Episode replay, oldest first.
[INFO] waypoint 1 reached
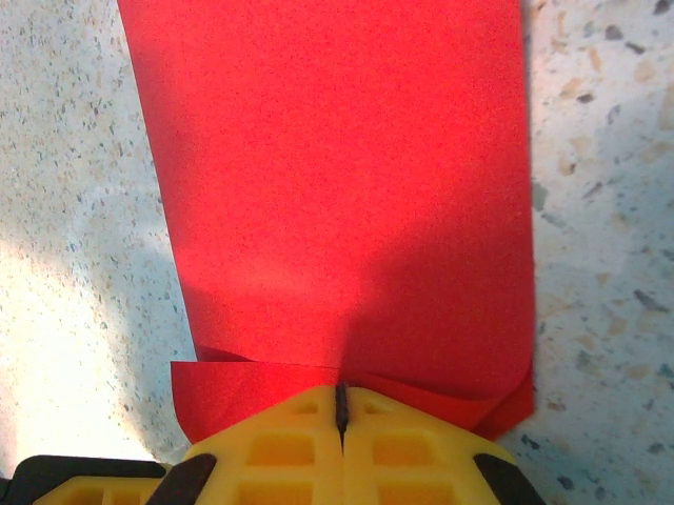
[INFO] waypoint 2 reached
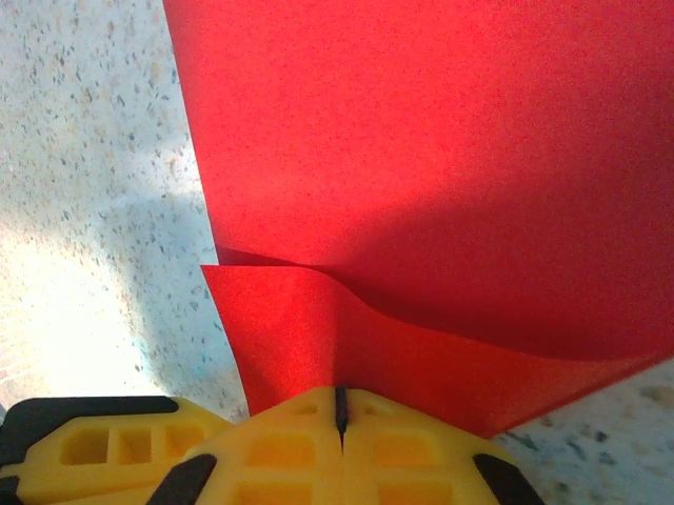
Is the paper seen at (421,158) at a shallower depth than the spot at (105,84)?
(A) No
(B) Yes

B

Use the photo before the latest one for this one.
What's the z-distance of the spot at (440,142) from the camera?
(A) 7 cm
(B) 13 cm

A

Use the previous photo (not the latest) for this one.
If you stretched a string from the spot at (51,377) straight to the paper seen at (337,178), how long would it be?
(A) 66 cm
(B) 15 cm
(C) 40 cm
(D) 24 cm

D

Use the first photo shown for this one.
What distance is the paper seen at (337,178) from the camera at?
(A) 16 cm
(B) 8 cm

B

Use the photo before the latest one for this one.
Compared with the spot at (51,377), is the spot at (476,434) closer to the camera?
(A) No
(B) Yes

B

